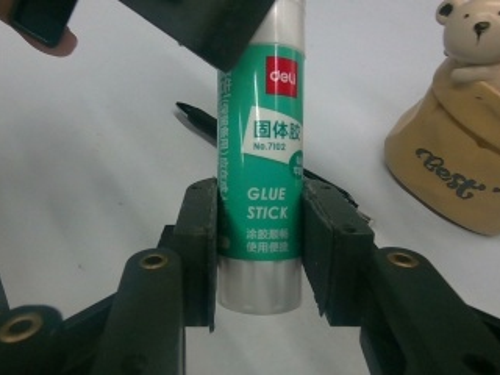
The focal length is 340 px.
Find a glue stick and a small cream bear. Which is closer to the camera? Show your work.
Glue stick: at (260, 88), depth ≈ 7.9 cm
Small cream bear: at (491, 25), depth ≈ 11.8 cm
Comparison: 7.9 < 11.8
Closer to the camera: glue stick
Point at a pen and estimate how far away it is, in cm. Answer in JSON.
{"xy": [205, 122], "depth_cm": 22.4}
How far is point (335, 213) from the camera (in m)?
0.078
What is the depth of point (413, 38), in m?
0.277
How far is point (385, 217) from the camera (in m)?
0.186
